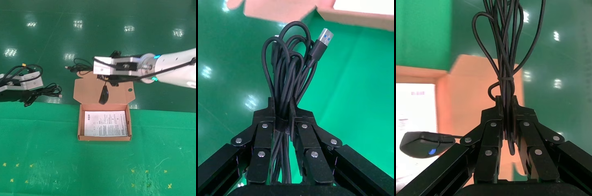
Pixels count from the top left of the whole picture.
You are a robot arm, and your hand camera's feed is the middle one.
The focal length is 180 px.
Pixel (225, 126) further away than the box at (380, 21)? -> Yes
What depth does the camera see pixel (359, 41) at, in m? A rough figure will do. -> 0.34 m
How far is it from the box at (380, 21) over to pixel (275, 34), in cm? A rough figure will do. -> 21 cm
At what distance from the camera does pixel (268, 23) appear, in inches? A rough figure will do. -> 16 in
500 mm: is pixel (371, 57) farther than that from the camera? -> No
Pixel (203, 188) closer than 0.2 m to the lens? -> Yes
